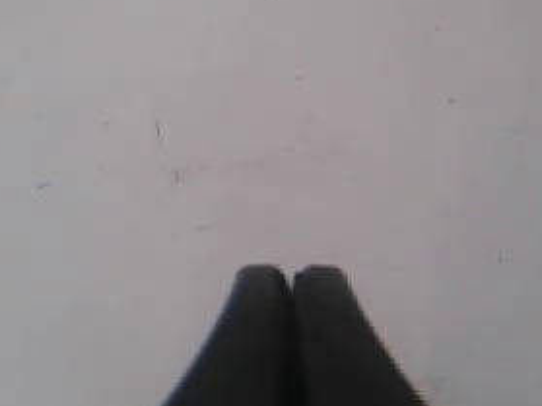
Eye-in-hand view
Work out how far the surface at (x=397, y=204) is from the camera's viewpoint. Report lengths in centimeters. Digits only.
26
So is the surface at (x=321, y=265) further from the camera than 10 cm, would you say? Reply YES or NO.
YES
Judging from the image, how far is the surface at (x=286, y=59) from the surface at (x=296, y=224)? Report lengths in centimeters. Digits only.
6
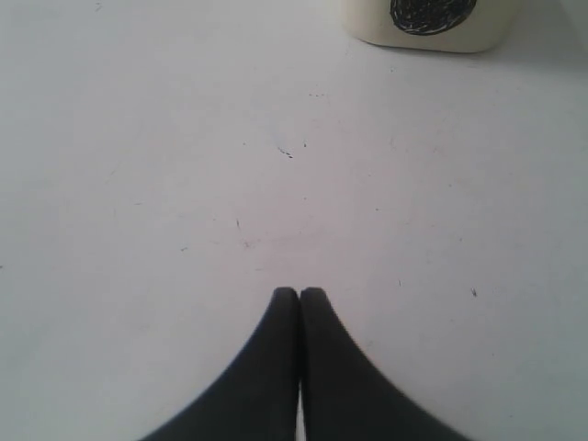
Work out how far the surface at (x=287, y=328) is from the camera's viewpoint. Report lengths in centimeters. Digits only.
9
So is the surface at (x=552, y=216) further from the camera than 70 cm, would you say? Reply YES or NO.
NO
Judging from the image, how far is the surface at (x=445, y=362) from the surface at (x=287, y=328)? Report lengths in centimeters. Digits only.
16
